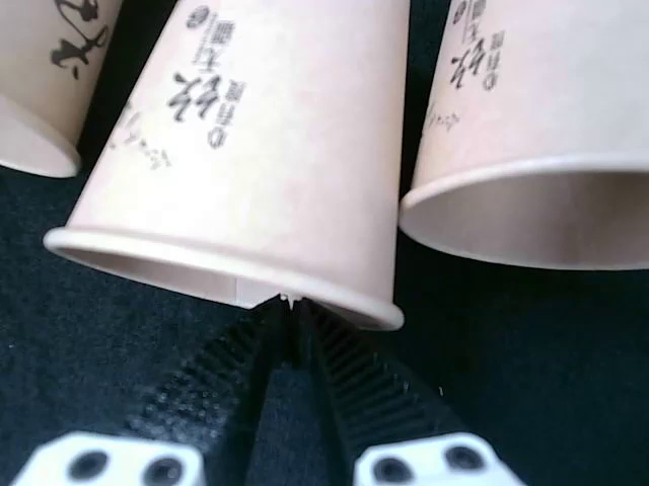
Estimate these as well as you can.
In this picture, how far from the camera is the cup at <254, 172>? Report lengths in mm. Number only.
79
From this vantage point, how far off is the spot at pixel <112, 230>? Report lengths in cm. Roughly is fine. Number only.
8
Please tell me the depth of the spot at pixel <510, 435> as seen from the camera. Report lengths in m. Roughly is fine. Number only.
0.13
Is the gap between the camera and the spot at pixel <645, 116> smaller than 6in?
Yes
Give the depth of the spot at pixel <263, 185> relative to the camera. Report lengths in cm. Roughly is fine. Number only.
8
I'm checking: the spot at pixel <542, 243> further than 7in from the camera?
No
